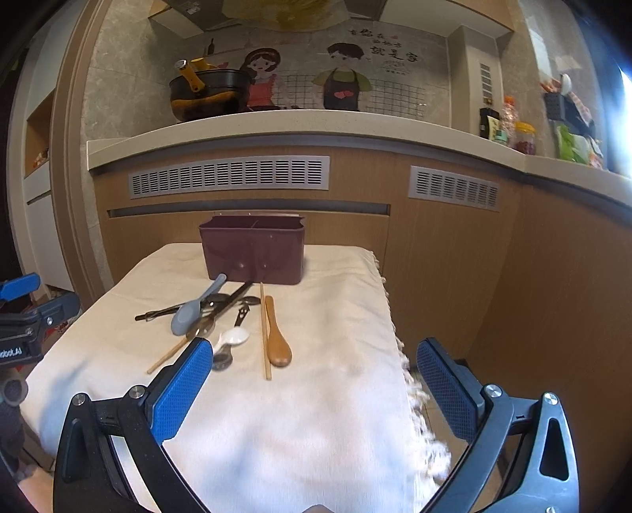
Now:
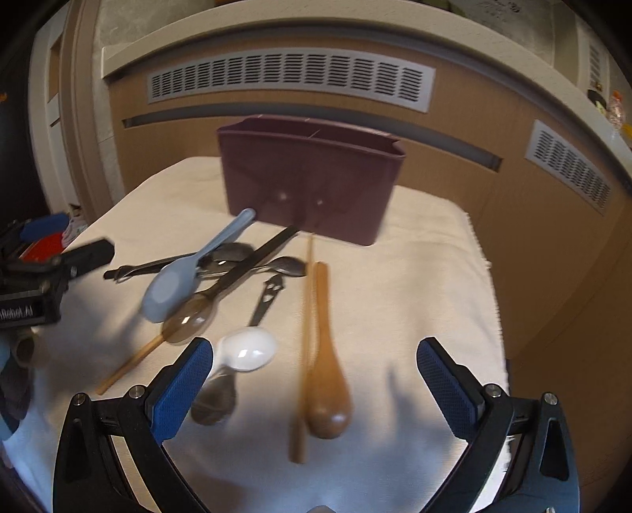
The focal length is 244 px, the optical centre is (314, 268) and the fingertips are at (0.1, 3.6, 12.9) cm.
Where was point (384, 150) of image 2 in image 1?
[295, 227]
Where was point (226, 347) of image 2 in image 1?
[223, 337]
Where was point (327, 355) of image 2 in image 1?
[275, 332]
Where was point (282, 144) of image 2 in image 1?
[237, 234]
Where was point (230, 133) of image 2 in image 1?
[205, 229]
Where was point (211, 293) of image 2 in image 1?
[211, 316]
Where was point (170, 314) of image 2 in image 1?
[189, 328]
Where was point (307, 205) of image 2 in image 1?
[256, 268]
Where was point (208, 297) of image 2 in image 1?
[210, 318]
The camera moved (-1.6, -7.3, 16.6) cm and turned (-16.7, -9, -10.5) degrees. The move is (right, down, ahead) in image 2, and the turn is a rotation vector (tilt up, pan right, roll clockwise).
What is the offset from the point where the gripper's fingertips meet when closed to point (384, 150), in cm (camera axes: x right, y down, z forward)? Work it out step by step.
Same point in image 1: (295, 227)
Lens distortion: too large to triangulate
Depth by eye ≈ 23.7 cm
Right of the camera ≈ 7.7 cm
Down from the camera ≈ -12.9 cm
Offset = (right, down, depth) − fingertips = (7.7, -12.9, 23.7) − (0.1, 3.6, 12.9) = (7.6, -16.5, 10.8) cm
Between the fingers? no
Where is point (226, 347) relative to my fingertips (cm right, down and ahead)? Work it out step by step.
Same point in image 1: (223, 337)
Lens distortion: small
Corrected for the turn = (223, 337) rotated by (16.7, 9, 10.5) degrees = (263, 250)
Parallax in y = 250 − 347 = -97 px
Pixels from centre = 250 − 268 = -18 px
Depth = (focal length × move down − pixels from centre × move ahead) ÷ parallax = (244 × (-7.3) − (-18) × 16.6) ÷ (-97) = (-1781.2 − (-298.8)) ÷ (-97) = -1482.4 ÷ (-97) = 15.3 cm
Right of the camera ≈ -6.1 cm
Down from the camera ≈ 5.5 cm
Offset = (right, down, depth) − fingertips = (-6.1, 5.5, 15.3) − (0.1, 3.6, 12.9) = (-6.2, 1.9, 2.4) cm
Between the fingers? no
